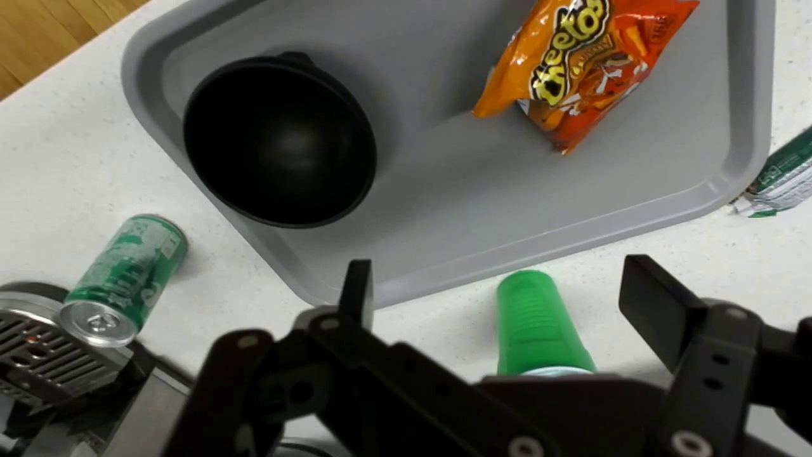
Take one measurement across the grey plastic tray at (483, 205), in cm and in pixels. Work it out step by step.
Actual size ≈ 44.8 cm
Edge pixels: (167, 153), (767, 153)
Size in pixels = 767 − 167 = 600 px
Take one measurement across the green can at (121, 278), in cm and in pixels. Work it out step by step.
Actual size ≈ 5.7 cm
Edge pixels: (96, 259), (155, 304)
Size in pixels = √((155 − 96)² + (304 − 259)²) = 74 px
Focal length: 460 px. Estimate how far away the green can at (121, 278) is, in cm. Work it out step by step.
Distance = focal length × actual size ÷ size in pixels = 460 × 5.7 ÷ 74 = 35.4 cm
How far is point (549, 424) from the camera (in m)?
0.08
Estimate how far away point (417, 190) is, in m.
0.39
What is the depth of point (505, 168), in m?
0.37
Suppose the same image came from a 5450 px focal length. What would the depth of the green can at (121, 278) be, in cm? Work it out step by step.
Distance = focal length × actual size ÷ size in pixels = 5450 × 5.7 ÷ 74 = 419.8 cm
